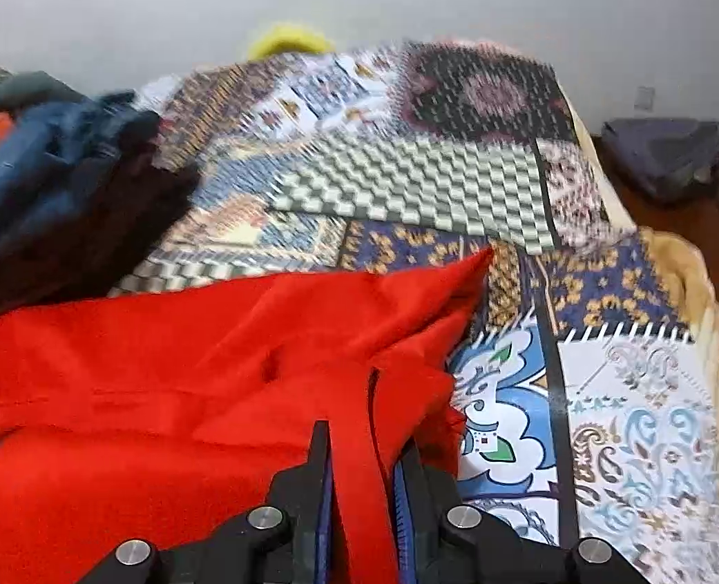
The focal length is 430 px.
Does pixel 580,25 sit beyond the 0.6 meters mark from the camera? True or false? true
If you measured straight from pixel 483,94 to pixel 612,521 with a ruler, what would you get, in m? Digits only. 0.580
Estimate the distance from the camera to pixel 490,237. In m, please. Digits only. 0.365
what is distance between pixel 279,48 and pixel 306,343
In m, please. Digits only. 1.378
Depth of pixel 612,521 from the viewer, in m? Digits only. 0.133
camera to pixel 483,94 distance pls
In m, please. Digits only. 0.560
